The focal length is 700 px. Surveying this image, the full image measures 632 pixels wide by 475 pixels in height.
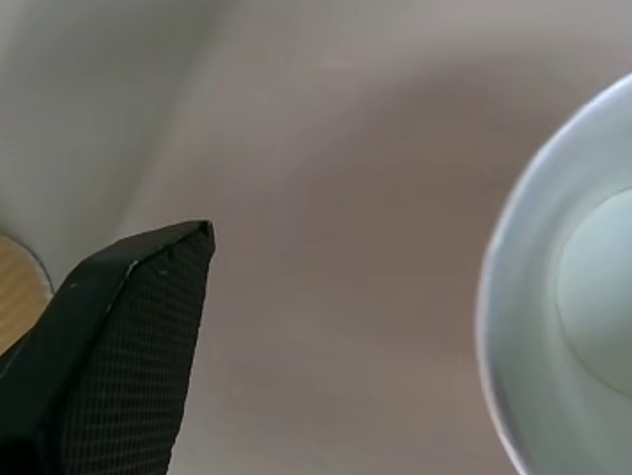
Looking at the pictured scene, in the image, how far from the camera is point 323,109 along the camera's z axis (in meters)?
0.195

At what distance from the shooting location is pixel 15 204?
227 mm

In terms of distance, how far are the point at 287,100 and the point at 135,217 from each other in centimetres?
5.8

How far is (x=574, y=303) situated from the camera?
170 mm

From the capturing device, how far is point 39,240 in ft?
0.734

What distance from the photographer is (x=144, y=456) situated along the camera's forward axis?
0.259 feet

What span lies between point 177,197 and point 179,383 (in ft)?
0.401

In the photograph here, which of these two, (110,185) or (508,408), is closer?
(508,408)

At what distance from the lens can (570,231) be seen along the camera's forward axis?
169mm

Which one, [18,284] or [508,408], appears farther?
[18,284]

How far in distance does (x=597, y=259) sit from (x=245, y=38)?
116mm

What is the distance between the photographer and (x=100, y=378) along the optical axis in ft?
0.223

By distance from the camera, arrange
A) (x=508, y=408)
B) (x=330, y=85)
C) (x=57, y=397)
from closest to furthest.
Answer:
(x=57, y=397) → (x=508, y=408) → (x=330, y=85)

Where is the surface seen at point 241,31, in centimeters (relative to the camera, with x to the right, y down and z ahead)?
(-2.2, -6.1, 20.3)

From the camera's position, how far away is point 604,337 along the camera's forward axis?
16.7 centimetres

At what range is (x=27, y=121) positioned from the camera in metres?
0.225

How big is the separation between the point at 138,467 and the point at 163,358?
1.3 cm

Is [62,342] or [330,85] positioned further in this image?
[330,85]

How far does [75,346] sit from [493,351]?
51mm

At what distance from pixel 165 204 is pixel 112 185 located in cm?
2.0

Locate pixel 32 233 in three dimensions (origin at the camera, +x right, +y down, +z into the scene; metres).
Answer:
(-0.088, -0.002, 0.225)

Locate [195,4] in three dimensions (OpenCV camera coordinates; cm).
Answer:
(-3.6, -7.0, 20.8)

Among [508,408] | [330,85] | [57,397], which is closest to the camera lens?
[57,397]
